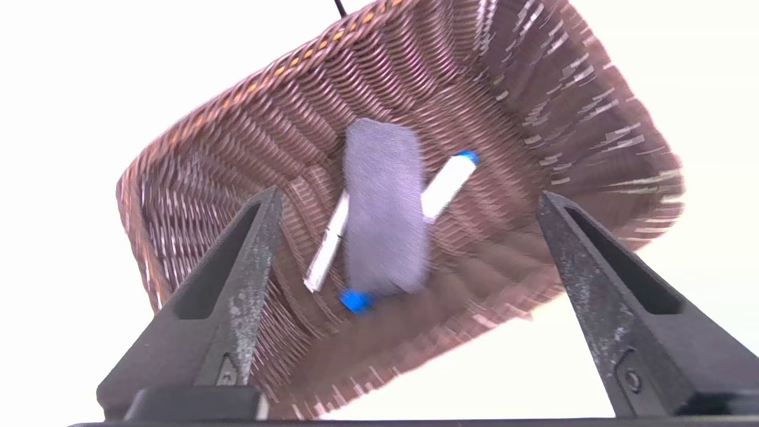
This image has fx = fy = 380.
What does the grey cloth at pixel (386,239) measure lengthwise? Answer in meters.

0.133 m

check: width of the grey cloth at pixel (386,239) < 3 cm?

no

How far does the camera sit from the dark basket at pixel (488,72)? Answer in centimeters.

29.9 cm

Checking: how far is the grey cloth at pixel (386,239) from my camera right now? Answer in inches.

11.4 in

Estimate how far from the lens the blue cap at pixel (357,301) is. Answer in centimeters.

29.6 cm

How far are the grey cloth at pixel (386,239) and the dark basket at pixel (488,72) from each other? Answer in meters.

0.154 m

